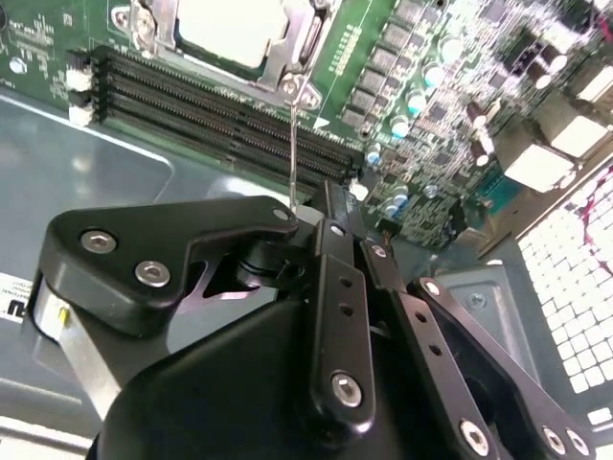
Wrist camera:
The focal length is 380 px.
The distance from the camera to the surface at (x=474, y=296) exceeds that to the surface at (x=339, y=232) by 5.0 cm.
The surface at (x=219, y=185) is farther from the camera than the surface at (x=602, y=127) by 7.1 cm.
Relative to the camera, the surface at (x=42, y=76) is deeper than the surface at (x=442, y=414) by 13.2 cm.
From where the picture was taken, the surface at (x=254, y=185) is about 23.1 cm away.
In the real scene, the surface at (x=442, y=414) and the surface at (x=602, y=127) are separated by 14.7 cm, point to point.
